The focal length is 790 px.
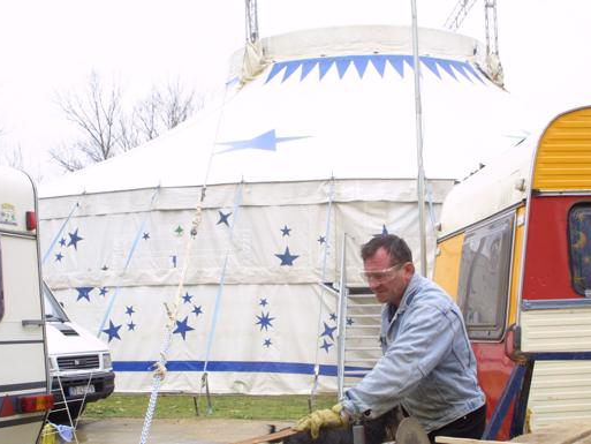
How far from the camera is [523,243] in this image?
4525 mm

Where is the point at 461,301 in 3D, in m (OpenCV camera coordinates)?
(1.32, 0.63, 6.29)

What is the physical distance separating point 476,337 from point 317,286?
637 cm

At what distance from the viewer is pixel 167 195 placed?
12363 millimetres

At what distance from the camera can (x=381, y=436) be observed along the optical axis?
3.51m

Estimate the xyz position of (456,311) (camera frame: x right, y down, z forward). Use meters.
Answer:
(0.69, 0.38, 3.36)

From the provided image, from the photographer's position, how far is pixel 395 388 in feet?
10.2

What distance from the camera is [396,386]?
10.2 ft

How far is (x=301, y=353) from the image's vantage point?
1162 centimetres

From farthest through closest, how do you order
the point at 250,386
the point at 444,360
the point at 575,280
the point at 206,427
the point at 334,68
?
the point at 334,68, the point at 250,386, the point at 206,427, the point at 575,280, the point at 444,360

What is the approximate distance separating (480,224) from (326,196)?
6177 mm

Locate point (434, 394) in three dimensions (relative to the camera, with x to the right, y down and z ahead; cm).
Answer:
(60, 74, 339)

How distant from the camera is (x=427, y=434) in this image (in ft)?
11.1

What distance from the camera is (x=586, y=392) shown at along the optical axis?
14.7 ft

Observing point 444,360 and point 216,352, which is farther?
point 216,352

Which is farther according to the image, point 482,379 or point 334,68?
point 334,68

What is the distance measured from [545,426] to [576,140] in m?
1.66

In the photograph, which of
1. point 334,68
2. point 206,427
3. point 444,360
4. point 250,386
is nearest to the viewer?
point 444,360

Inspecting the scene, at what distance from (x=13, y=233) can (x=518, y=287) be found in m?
3.62

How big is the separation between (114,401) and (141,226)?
272 cm

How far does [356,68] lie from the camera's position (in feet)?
48.4

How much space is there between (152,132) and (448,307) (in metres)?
38.6

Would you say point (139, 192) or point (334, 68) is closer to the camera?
point (139, 192)
